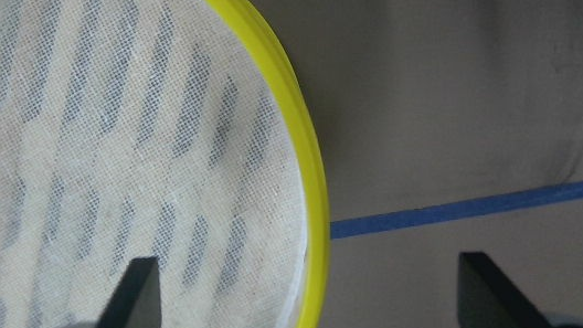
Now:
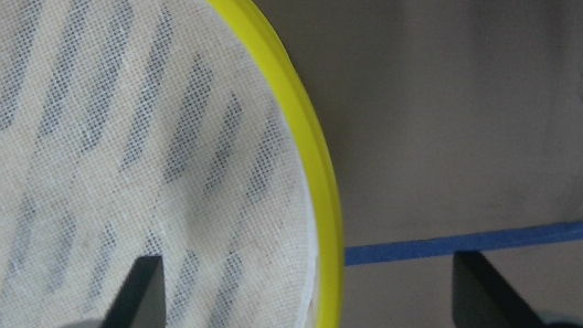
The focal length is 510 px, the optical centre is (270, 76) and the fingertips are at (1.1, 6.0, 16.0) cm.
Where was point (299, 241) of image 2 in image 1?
[294, 201]
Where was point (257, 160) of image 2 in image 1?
[253, 133]
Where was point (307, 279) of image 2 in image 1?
[303, 234]
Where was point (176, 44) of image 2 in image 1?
[176, 36]
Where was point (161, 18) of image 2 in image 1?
[163, 14]
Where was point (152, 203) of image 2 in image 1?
[164, 176]
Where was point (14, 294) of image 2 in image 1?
[49, 262]
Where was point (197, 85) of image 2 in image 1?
[197, 70]
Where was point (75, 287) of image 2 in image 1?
[101, 253]
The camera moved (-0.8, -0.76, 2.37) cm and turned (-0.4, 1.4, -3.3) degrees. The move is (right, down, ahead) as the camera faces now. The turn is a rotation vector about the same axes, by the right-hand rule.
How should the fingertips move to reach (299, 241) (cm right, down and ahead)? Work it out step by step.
In image 1: (294, 201)
Lens distortion: small
With the camera's turn undone = (294, 201) rotated by (0.4, -1.4, 3.3) degrees = (274, 198)
Parallax in y = 198 − 241 = -43 px
Pixels from centre = 198 − 76 = 122 px
Depth = (focal length × move down − pixels from centre × move ahead) ÷ parallax = (510 × (-0.76) − 122 × 2.37) ÷ (-43) = (-387.6 − 289.14) ÷ (-43) = -676.74 ÷ (-43) = 15.7 cm
Right of the camera = (x − centre x) × depth ÷ focal length = (299 − 270) × 15.7 ÷ 510 = 0.9 cm
Down from the camera = (y − centre y) × depth ÷ focal length = (241 − 76) × 15.7 ÷ 510 = 5.1 cm
Offset = (right, down, depth) − fingertips = (0.9, 5.1, 15.7) − (1.1, 6.0, 16.0) = (-0.2, -0.9, -0.3) cm
Is that point where the fingertips would close? yes
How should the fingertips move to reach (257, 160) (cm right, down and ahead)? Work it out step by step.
In image 1: (253, 133)
Lens distortion: small
With the camera's turn undone = (253, 133) rotated by (0.4, -1.4, 3.3) degrees = (237, 128)
Parallax in y = 128 − 160 = -32 px
Pixels from centre = 128 − 76 = 52 px
Depth = (focal length × move down − pixels from centre × move ahead) ÷ parallax = (510 × (-0.76) − 52 × 2.37) ÷ (-32) = (-387.6 − 123.24) ÷ (-32) = -510.84 ÷ (-32) = 16.0 cm
Right of the camera = (x − centre x) × depth ÷ focal length = (257 − 270) × 16.0 ÷ 510 = -0.4 cm
Down from the camera = (y − centre y) × depth ÷ focal length = (160 − 76) × 16.0 ÷ 510 = 2.6 cm
Offset = (right, down, depth) − fingertips = (-0.4, 2.6, 16.0) − (1.1, 6.0, 16.0) = (-1.5, -3.4, 0.0) cm
Is that point where the fingertips would close? no
